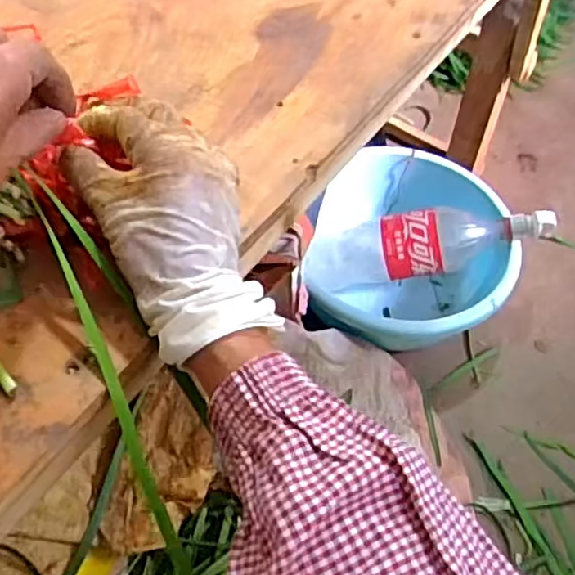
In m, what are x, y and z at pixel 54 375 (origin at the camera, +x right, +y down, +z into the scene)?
(-0.114, 0.043, 0.310)

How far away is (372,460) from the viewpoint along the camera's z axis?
0.854 feet

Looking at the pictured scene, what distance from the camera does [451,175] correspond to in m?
0.861

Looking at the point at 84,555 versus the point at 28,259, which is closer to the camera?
the point at 28,259

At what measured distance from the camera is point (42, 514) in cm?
58.8

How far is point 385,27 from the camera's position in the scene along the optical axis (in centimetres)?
48.4

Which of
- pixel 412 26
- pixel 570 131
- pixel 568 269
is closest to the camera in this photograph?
pixel 412 26

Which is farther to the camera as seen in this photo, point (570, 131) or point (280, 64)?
point (570, 131)

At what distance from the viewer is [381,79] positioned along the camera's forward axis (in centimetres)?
44.9

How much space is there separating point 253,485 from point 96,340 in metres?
0.108

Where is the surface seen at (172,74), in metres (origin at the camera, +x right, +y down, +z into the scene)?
(-0.081, -0.150, 0.449)

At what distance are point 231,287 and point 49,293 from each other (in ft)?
0.359

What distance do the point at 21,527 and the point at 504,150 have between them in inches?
36.11

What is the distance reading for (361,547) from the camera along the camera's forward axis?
9.81 inches

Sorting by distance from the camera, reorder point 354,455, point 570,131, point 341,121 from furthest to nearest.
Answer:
point 570,131 > point 341,121 > point 354,455

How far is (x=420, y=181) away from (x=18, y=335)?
67.8 centimetres

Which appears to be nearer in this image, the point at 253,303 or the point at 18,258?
the point at 253,303

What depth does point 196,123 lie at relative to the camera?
1.385 ft

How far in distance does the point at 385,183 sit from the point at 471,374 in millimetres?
309

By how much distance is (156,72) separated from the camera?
17.72 inches

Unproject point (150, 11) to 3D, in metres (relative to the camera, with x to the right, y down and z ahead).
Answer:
(-0.105, -0.211, 0.490)

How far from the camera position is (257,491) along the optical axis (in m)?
0.261

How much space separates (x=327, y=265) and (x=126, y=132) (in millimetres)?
585
